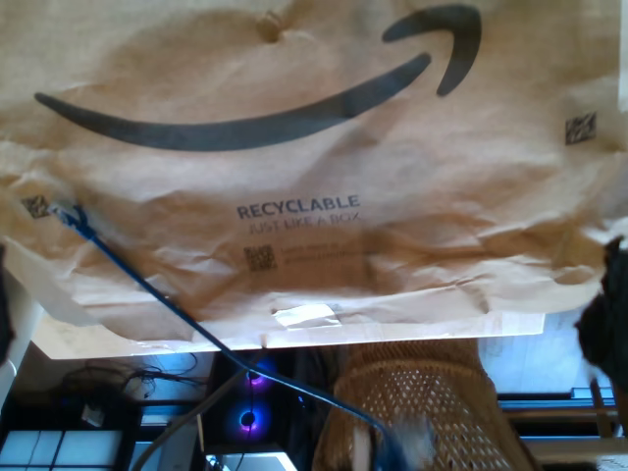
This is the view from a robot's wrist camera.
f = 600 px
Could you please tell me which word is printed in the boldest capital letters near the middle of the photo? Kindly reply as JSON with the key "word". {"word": "RECYCLABLE"}
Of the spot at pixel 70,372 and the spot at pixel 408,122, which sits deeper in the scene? That's the spot at pixel 70,372.
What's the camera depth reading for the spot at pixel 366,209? 432 millimetres.
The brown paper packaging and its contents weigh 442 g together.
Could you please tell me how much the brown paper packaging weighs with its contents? The brown paper packaging and its contents weigh 442 g.
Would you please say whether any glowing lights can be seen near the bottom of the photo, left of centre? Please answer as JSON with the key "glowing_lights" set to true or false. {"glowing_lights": true}
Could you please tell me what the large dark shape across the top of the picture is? It is a printed curved arrow that looks like a smile.
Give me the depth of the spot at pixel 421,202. About 420 millimetres.
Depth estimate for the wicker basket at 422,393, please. It's roughly 1442 millimetres from the lens.
